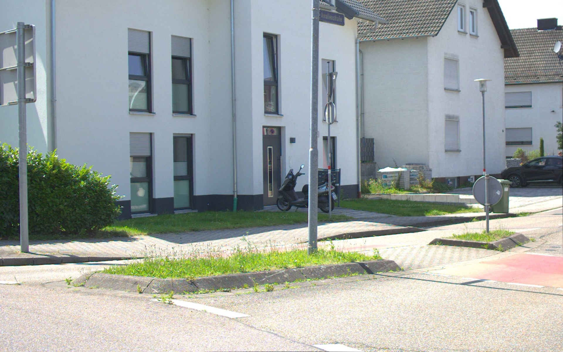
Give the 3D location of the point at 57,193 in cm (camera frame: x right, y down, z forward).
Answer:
(-449, 42, 2029)

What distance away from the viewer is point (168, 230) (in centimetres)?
2218

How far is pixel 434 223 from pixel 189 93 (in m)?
8.56

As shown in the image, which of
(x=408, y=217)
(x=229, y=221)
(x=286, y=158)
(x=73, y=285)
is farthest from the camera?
(x=286, y=158)

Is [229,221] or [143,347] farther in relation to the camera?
[229,221]

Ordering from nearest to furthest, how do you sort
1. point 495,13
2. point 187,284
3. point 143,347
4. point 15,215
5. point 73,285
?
point 143,347, point 187,284, point 73,285, point 15,215, point 495,13

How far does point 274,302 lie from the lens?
10858mm

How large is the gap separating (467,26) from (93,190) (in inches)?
1197

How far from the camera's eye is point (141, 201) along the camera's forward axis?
27.6 m

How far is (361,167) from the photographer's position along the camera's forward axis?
38.1m

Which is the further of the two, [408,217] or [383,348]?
[408,217]

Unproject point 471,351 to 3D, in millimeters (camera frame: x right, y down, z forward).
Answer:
(1589, 1476, 8328)

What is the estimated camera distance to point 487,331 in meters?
9.47

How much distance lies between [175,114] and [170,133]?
619mm

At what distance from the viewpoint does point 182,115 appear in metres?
28.7

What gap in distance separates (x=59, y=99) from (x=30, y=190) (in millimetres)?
5151

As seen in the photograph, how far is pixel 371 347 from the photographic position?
8483 mm

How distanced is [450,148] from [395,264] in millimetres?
31471

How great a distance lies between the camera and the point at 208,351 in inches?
317

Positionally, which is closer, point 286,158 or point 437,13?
point 286,158

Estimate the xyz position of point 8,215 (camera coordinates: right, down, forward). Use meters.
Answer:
(-5.30, 0.83, 19.64)

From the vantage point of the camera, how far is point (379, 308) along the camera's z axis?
1079 cm

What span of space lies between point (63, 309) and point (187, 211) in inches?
736
